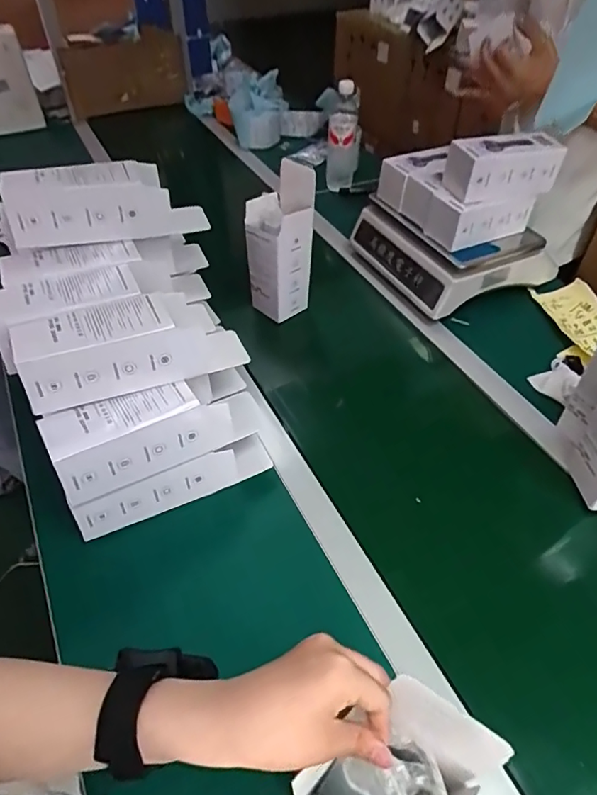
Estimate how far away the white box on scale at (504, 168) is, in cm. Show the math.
Edges: (443, 172), (563, 159)
Physical size ≈ 19.1 cm
Apparent size = √((563 − 443)² + (172 − 159)²) = 121 px
Focal length ≈ 510 px
Depth = focal length × physical size ÷ apparent size = 510 × 19.1 ÷ 121 = 80.5 cm
